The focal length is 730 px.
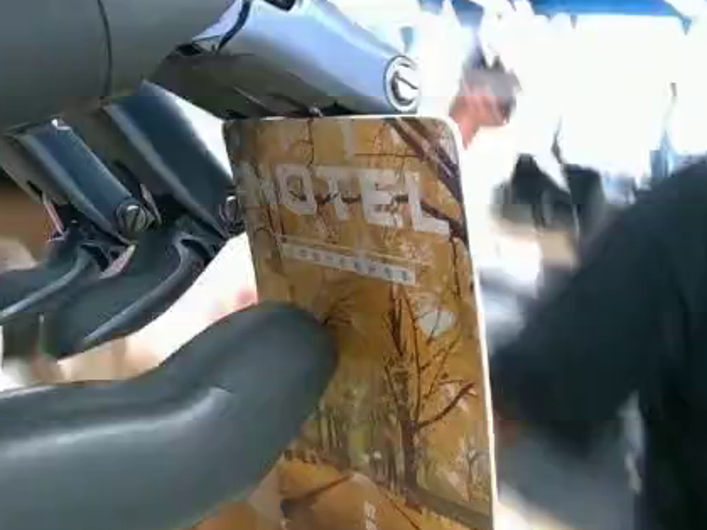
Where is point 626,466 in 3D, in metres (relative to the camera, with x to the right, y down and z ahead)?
(0.263, 0.194, 0.694)

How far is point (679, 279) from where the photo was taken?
0.619 meters

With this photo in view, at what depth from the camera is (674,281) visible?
2.036ft

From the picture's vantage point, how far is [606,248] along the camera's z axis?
66.4 cm

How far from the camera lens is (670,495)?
0.661 metres

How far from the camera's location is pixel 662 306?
626 mm

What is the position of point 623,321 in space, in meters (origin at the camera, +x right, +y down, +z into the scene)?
(0.239, 0.050, 0.641)

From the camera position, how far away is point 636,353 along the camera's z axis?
641 mm

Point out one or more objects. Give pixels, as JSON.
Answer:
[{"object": "card", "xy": [385, 377]}]

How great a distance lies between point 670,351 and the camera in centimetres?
63.3

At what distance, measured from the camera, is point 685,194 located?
63.0 cm
